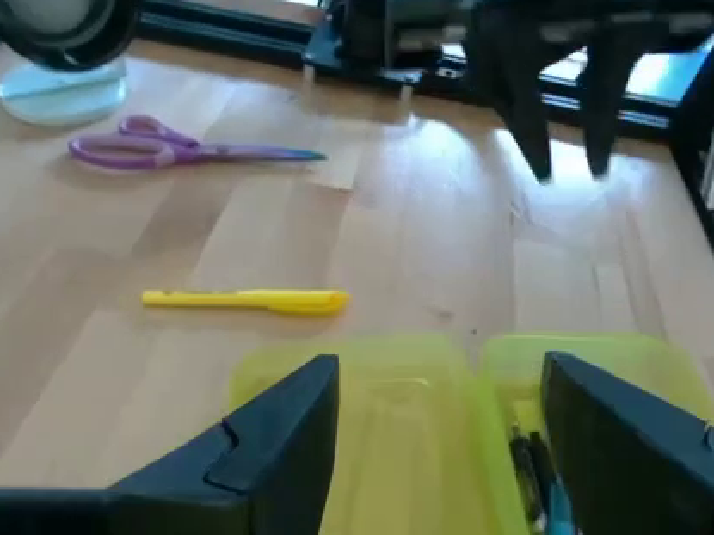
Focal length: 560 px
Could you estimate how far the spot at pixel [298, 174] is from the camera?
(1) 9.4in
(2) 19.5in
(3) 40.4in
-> 2
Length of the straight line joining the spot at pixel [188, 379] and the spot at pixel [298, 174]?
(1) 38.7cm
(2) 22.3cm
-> 2
